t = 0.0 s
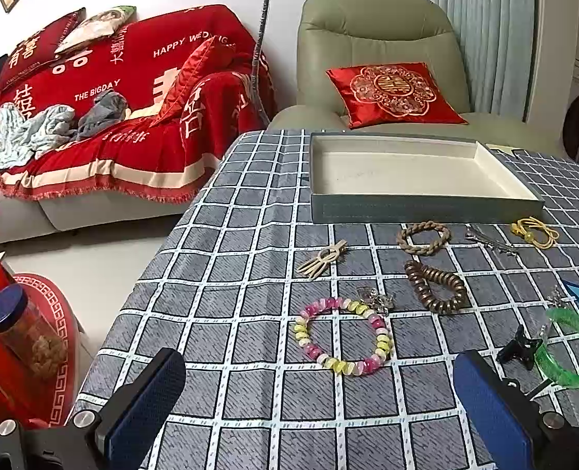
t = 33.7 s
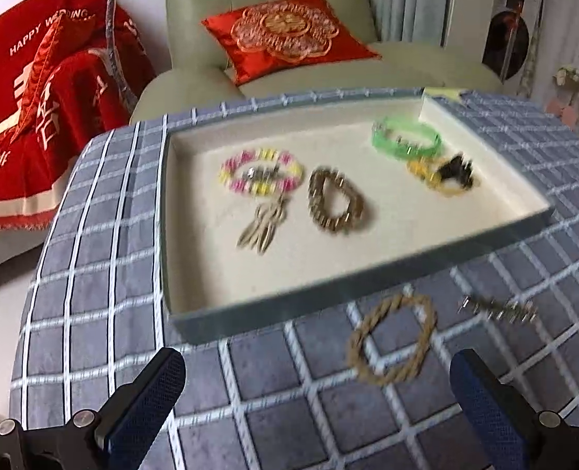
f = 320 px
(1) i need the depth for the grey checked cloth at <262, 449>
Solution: 5.2 in.
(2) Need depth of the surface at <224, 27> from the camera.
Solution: 32.0 in.
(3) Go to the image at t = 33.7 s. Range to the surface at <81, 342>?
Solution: 6.9 in.
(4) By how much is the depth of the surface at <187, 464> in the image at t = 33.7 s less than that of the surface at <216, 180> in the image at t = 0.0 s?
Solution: 12.0 in.
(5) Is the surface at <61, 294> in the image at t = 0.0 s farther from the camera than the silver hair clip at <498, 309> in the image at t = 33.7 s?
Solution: Yes.
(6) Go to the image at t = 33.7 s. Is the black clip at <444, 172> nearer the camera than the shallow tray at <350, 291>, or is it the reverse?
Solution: The shallow tray.
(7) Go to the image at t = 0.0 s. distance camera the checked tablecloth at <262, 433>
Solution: 6.4 in.
